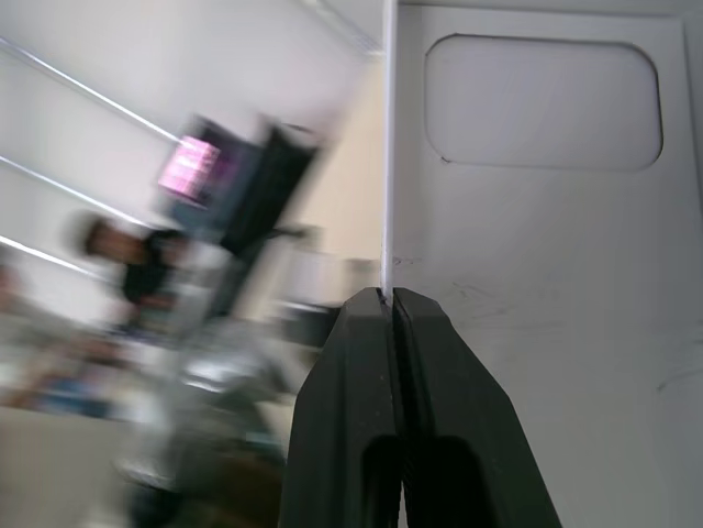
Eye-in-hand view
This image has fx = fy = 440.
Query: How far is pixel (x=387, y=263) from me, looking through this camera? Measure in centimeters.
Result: 9.8 centimeters.
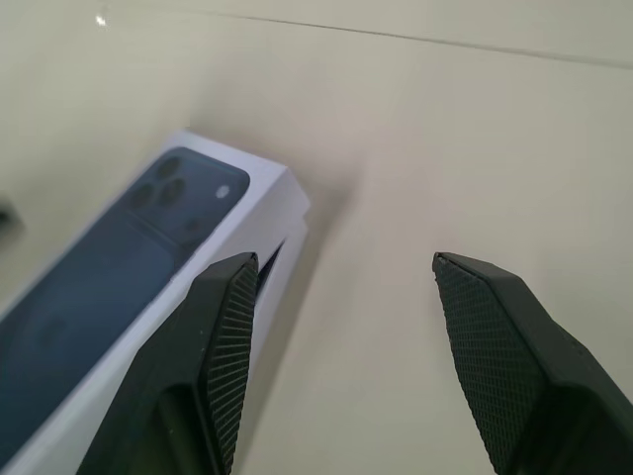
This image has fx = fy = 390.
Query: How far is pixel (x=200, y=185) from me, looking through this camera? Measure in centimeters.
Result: 17.2 centimeters.
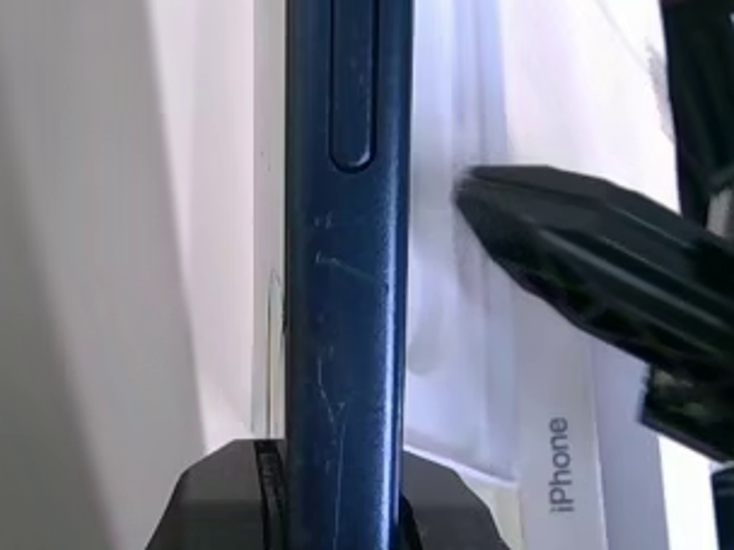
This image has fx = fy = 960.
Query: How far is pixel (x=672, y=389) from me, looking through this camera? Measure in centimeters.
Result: 23.1 centimeters.
